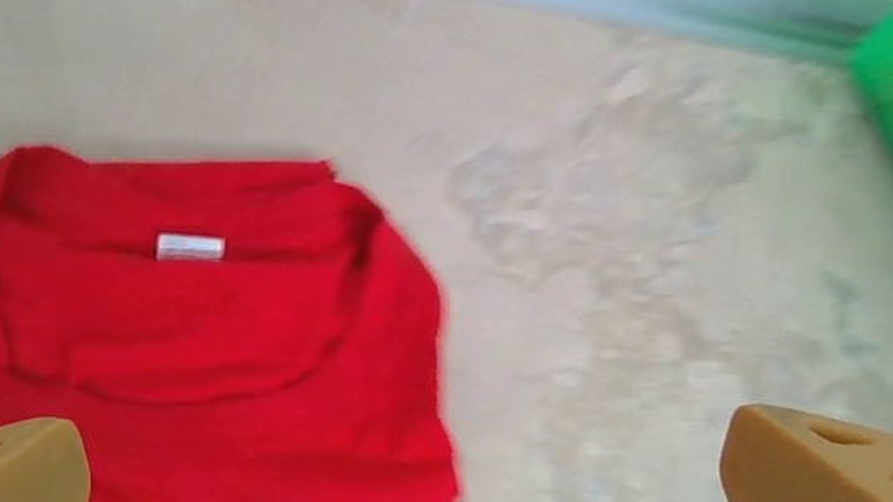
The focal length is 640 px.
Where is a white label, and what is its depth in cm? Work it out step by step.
Location: (173, 246)
Edges: (156, 246), (224, 248)
Apparent size = √((224 − 156)² + (248 − 246)²) = 68 px
Actual size ≈ 2.7 cm
Distance = focal length × actual size / apparent size = 640 × 2.7 / 68 = 25.4 cm
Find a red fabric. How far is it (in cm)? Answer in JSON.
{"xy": [250, 394], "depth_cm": 25.3}
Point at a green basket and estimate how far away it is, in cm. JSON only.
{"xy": [888, 56], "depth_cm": 49.0}
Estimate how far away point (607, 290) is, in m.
0.366
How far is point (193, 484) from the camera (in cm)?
23.6
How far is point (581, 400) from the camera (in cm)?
33.2
